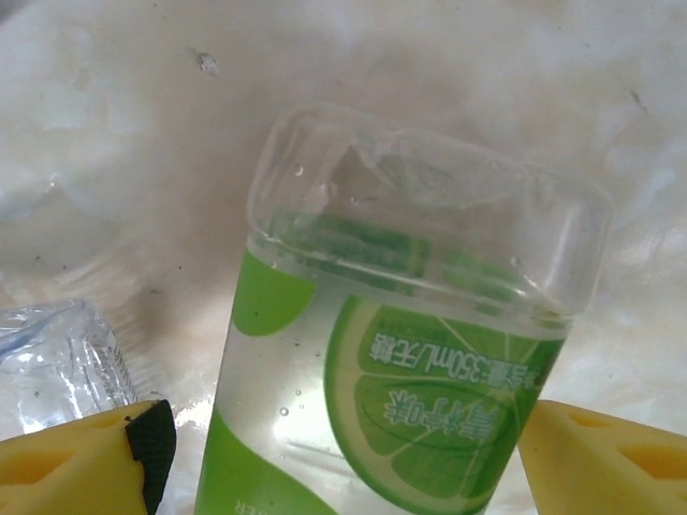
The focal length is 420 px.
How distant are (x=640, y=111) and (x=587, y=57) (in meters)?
0.019

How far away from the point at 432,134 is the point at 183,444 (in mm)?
122

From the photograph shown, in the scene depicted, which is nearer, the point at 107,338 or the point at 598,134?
the point at 598,134

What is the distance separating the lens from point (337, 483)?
0.069m

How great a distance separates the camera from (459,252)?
0.109 m

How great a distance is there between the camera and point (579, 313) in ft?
0.384

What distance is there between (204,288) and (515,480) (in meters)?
0.114

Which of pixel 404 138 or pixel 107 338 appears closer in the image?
pixel 404 138

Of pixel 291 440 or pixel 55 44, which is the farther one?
pixel 55 44

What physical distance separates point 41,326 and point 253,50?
0.340 ft

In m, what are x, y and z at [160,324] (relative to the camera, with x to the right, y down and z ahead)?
(-0.055, 0.019, 0.125)

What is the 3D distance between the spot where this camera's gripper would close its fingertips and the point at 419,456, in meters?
0.028

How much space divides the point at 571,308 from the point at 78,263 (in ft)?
0.463

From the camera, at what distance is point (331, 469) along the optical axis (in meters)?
0.069

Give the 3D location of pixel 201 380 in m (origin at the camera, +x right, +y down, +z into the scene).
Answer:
(-0.044, 0.036, 0.130)

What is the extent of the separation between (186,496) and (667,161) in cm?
17.5

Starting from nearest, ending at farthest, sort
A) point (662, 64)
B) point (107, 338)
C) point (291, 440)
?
point (291, 440) < point (662, 64) < point (107, 338)

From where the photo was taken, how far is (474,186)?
0.351 feet

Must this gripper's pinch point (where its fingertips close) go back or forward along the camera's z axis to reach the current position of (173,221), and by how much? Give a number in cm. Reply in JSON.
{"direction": "forward", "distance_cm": 2.4}

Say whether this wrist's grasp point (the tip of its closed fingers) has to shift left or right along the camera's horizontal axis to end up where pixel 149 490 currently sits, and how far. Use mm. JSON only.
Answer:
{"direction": "left", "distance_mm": 39}

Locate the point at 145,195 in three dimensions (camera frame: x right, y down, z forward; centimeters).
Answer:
(-5.5, -1.8, 11.5)

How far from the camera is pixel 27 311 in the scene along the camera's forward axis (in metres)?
0.127

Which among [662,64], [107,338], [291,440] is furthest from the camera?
[107,338]

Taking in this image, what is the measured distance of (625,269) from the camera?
11.3 cm

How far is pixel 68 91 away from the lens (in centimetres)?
10.9

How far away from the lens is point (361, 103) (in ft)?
0.348

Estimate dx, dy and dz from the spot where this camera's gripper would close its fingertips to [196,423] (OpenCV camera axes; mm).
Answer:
(-47, 16, 41)
